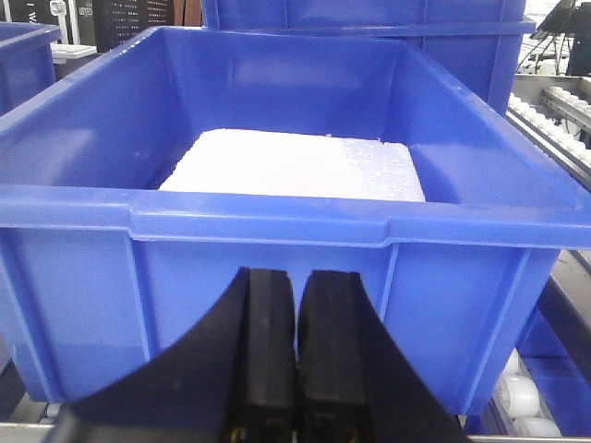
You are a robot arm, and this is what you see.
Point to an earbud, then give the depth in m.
not visible
Locate a white foam slab and estimate the distance from the camera (m).
(295,166), 0.486 metres
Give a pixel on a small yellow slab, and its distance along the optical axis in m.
not in frame
Can the camera see the blue crate right now? Return a boolean.
true
